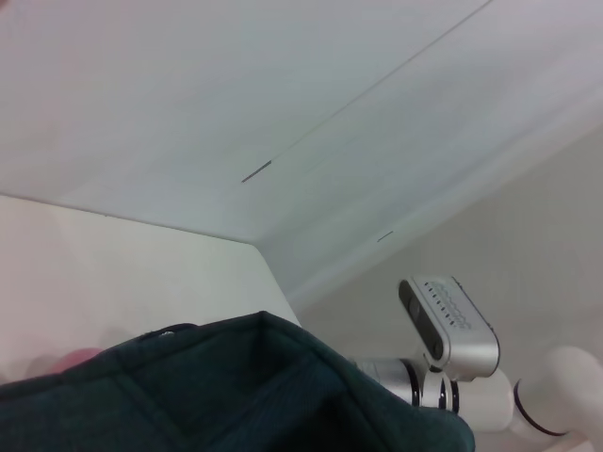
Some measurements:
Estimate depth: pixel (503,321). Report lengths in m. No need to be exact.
1.49 meters
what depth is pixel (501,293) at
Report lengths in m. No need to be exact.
1.49 meters
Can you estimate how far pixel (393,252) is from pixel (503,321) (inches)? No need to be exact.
13 inches
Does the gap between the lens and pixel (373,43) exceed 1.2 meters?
Nope
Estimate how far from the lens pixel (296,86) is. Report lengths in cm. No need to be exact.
54 centimeters
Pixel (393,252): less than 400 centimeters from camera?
Yep
